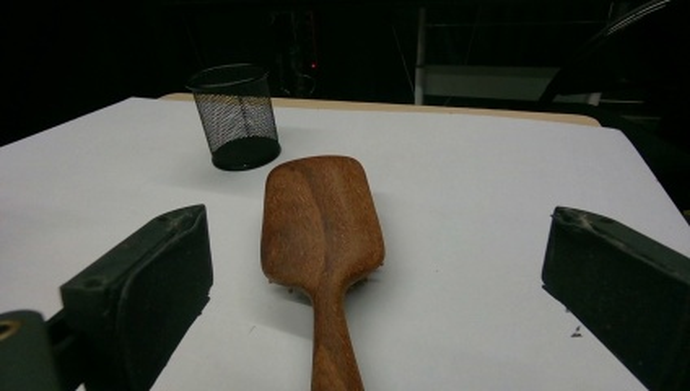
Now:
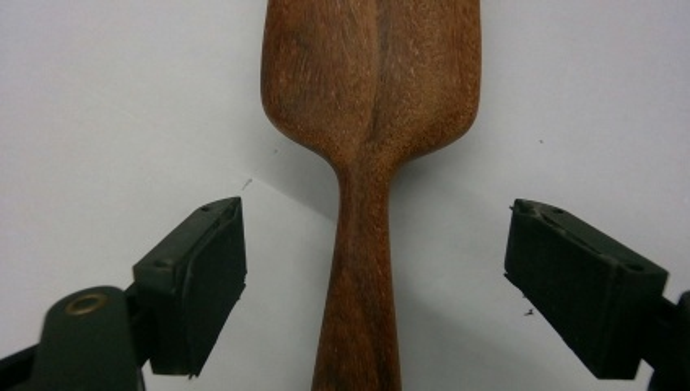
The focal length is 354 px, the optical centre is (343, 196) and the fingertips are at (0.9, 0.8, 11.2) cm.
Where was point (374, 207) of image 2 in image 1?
[334, 306]
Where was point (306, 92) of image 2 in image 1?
[287, 255]
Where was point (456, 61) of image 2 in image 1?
[365, 229]
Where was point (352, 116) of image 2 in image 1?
[313, 261]
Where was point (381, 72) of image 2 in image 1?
[326, 239]
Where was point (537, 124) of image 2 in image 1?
[432, 262]
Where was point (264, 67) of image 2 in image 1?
[262, 250]
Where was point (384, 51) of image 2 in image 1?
[326, 230]
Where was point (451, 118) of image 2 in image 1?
[369, 255]
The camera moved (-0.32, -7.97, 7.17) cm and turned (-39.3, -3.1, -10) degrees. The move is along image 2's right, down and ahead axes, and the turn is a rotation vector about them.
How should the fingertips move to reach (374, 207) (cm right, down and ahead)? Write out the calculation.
Same point in image 1: (334, 306)
Lens distortion: small
Without the rotation = (334, 306) rotated by (39.3, 3.1, 10) degrees = (357, 52)
Parallax in y = 52 − 207 = -155 px
Pixels from centre = 52 − 196 = -144 px
Depth = (focal length × move down − pixels from centre × move ahead) ÷ parallax = (354 × (-7.97) − (-144) × 7.17) ÷ (-155) = (-2821.38 − (-1032.48)) ÷ (-155) = -1788.9 ÷ (-155) = 11.5 cm
Right of the camera = (x − centre x) × depth ÷ focal length = (374 − 343) × 11.5 ÷ 354 = 1.0 cm
Down from the camera = (y − centre y) × depth ÷ focal length = (207 − 196) × 11.5 ÷ 354 = 0.4 cm
From the fingertips = (right, down, depth) − fingertips = (1.0, 0.4, 11.5) − (0.9, 0.8, 11.2) = (0.1, -0.4, 0.3) cm
Between the fingers? yes
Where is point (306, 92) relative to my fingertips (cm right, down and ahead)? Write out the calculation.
Same point in image 1: (287, 255)
Lens distortion: small
Without the rotation = (287, 255) rotated by (39.3, 3.1, 10) degrees = (314, -16)
Parallax in y = -16 − 92 = -108 px
Pixels from centre = -16 − 196 = -212 px
Depth = (focal length × move down − pixels from centre × move ahead) ÷ parallax = (354 × (-7.97) − (-212) × 7.17) ÷ (-108) = (-2821.38 − (-1520.04)) ÷ (-108) = -1301.34 ÷ (-108) = 12.0 cm
Right of the camera = (x − centre x) × depth ÷ focal length = (306 − 343) × 12.0 ÷ 354 = -1.3 cm
Down from the camera = (y − centre y) × depth ÷ focal length = (92 − 196) × 12.0 ÷ 354 = -3.5 cm
From the fingertips = (right, down, depth) − fingertips = (-1.3, -3.5, 12.0) − (0.9, 0.8, 11.2) = (-2.2, -4.3, 0.8) cm
Between the fingers? no
